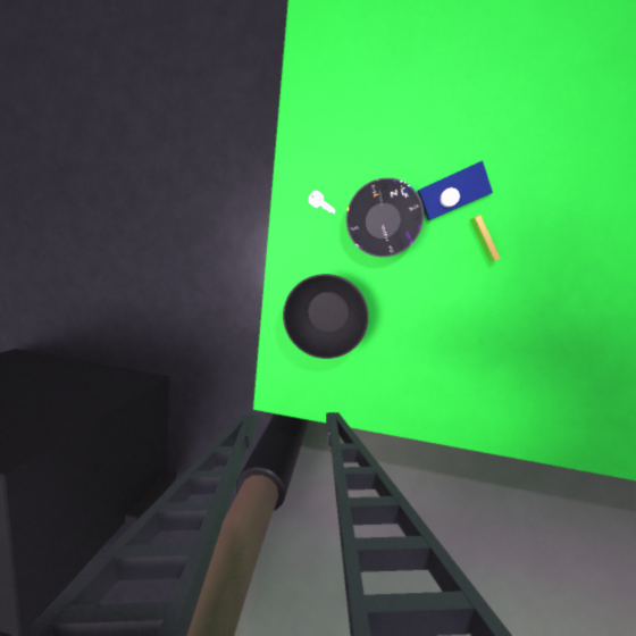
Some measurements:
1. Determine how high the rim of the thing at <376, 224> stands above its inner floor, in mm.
about 26 millimetres
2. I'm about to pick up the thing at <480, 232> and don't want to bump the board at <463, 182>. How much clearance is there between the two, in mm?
about 19 millimetres
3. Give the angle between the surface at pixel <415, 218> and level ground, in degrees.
about 47°
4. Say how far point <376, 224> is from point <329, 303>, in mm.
about 133 millimetres
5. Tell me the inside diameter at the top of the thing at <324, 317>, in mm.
about 115 millimetres
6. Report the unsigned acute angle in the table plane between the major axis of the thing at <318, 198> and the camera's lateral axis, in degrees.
about 36°
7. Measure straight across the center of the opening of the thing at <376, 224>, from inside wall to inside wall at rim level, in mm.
about 97 millimetres
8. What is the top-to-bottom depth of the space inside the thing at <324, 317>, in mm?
about 45 millimetres
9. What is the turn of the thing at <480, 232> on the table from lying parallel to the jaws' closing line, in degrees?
about 62°
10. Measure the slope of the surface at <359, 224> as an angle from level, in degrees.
about 44°
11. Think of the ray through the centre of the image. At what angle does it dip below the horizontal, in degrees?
about 77°
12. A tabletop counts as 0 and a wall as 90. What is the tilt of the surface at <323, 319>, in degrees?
about 0°
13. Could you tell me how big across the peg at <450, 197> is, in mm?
about 22 millimetres
